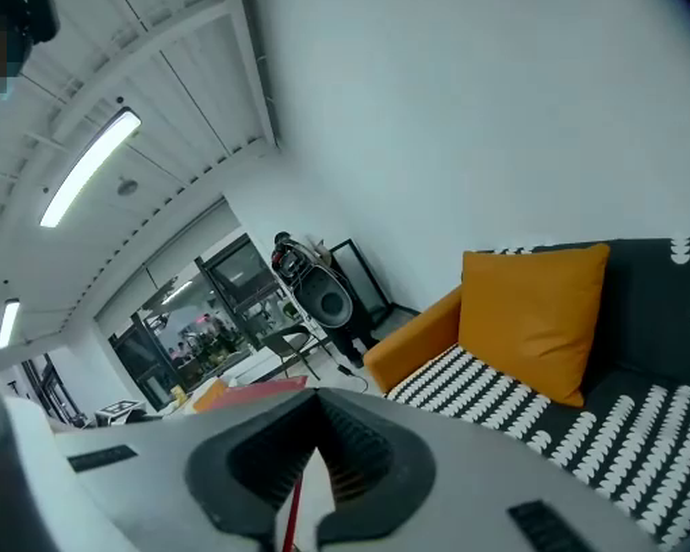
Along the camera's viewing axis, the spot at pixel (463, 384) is 0.580 m out.
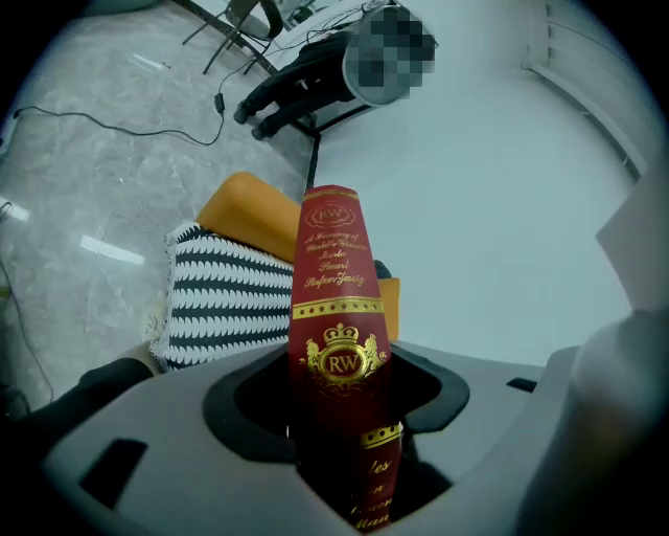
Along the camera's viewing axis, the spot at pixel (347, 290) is 0.096 m out.
